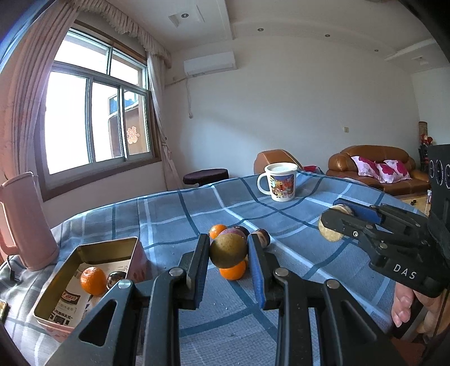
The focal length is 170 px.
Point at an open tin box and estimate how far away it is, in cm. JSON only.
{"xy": [107, 250], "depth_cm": 25.7}
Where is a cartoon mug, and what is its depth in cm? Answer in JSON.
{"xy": [281, 182], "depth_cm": 46.4}
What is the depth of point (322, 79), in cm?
203.6
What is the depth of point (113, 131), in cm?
151.3
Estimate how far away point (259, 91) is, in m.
2.265
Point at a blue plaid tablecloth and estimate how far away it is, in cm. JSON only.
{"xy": [174, 214], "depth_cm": 44.2}
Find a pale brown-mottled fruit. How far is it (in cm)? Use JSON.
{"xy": [330, 235], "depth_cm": 14.4}
